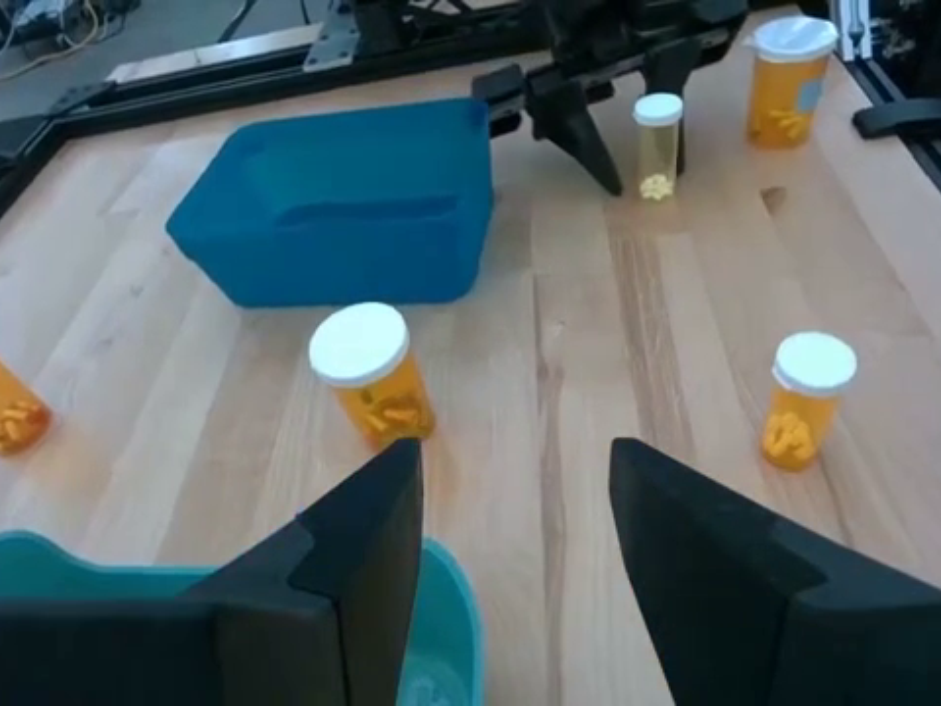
Side offset from my fingertips to the teal bin at pixel column 14, row 567?
left by 177 millimetres
Teleop check — nudging the hand 200 millimetres forward, would it still be short of the teal bin at pixel column 14, row 567? Reply YES or NO.
NO
